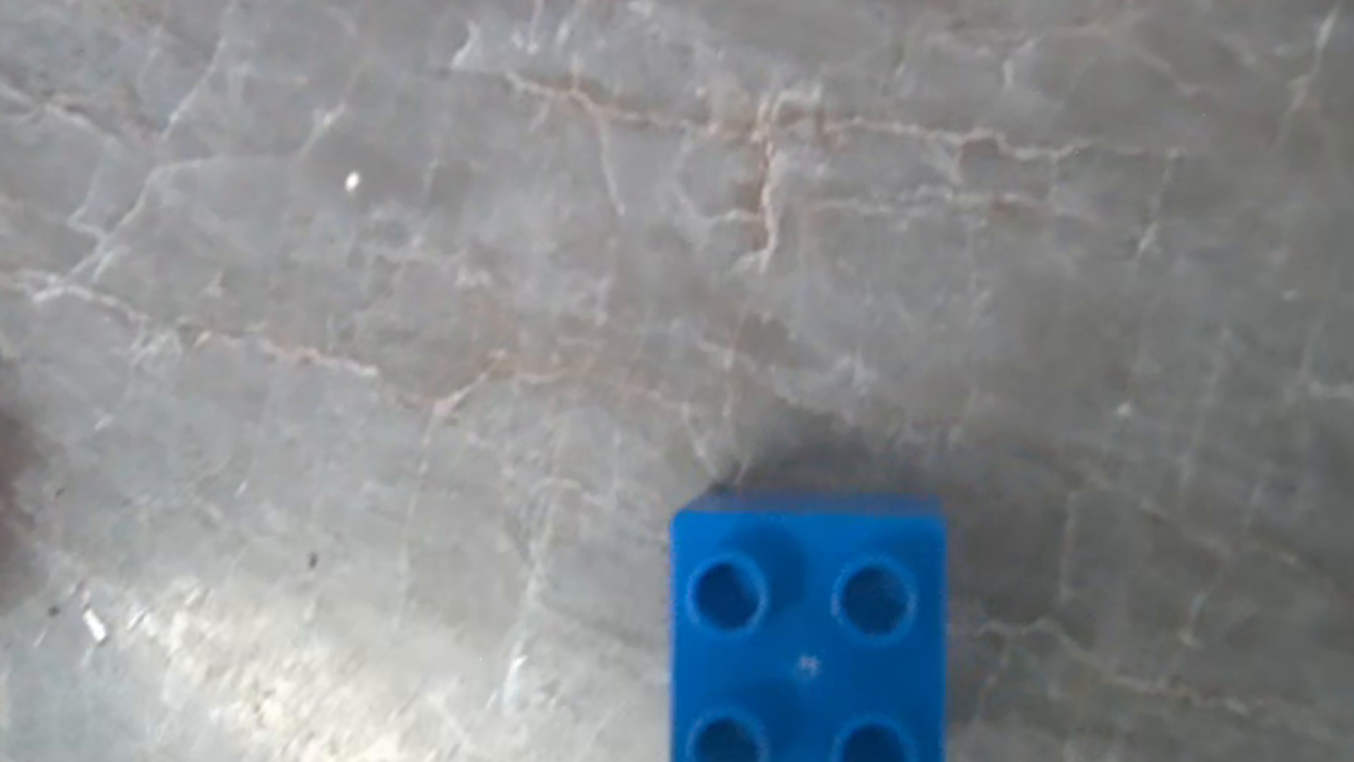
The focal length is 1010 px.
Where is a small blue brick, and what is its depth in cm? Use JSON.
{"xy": [807, 580], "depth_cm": 11.3}
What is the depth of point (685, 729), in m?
0.115
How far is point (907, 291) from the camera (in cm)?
13.0
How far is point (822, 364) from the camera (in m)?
0.132
